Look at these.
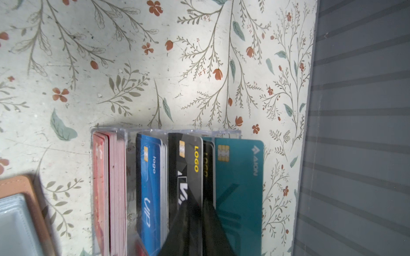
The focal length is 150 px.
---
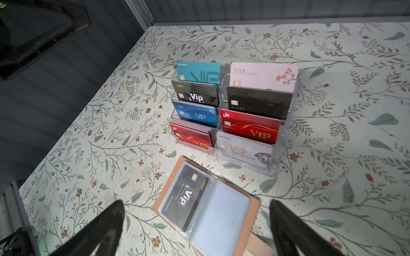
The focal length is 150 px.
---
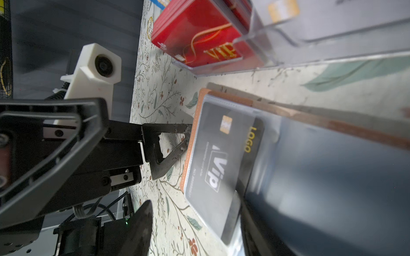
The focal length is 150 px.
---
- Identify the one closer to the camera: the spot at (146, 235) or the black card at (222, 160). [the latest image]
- The spot at (146, 235), by the look of it.
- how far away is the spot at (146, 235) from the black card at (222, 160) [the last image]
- I get 6cm.
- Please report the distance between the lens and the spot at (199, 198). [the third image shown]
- The camera is 13cm from the spot at (199, 198).
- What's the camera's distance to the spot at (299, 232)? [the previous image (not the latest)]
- About 7cm.
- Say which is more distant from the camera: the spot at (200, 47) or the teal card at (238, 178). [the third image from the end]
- It would be the spot at (200, 47).
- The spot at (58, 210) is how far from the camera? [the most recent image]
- 9cm.
